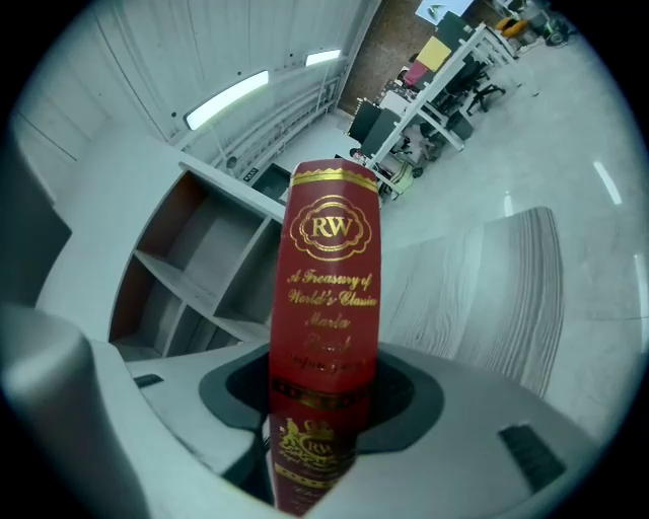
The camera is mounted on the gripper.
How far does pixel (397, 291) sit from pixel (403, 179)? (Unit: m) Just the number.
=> 2.614
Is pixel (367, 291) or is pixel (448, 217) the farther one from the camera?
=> pixel (448, 217)
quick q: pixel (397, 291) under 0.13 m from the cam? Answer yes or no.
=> no
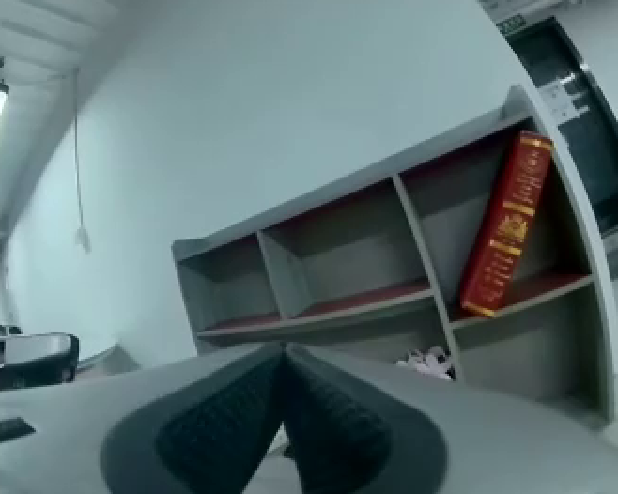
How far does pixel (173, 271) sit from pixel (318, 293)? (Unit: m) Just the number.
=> 0.566
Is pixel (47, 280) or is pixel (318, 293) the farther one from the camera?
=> pixel (47, 280)
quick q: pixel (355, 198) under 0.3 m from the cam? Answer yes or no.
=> no
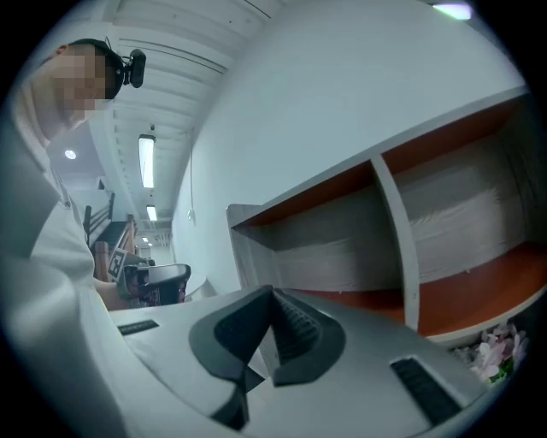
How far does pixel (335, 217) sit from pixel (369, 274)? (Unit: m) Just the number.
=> 0.132
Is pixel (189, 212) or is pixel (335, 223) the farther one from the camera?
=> pixel (189, 212)
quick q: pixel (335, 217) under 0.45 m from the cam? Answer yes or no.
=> yes
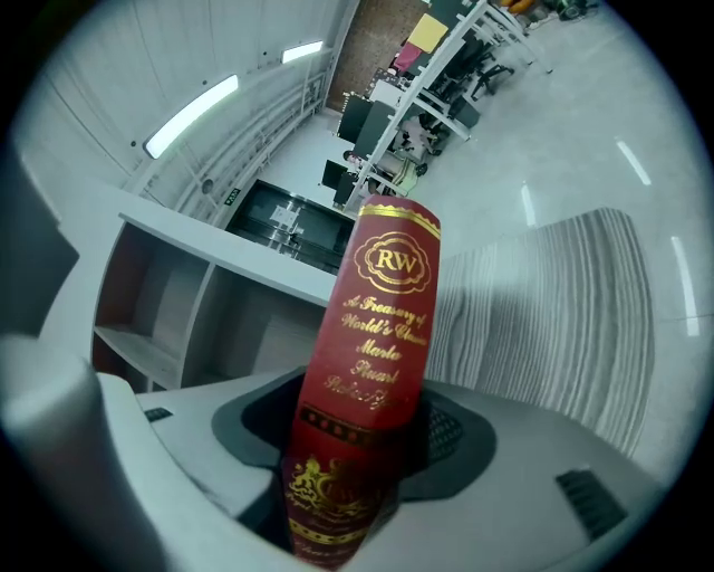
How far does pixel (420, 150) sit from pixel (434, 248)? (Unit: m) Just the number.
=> 3.574
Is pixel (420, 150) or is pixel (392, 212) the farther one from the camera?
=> pixel (420, 150)
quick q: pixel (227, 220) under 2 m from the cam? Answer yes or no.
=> no
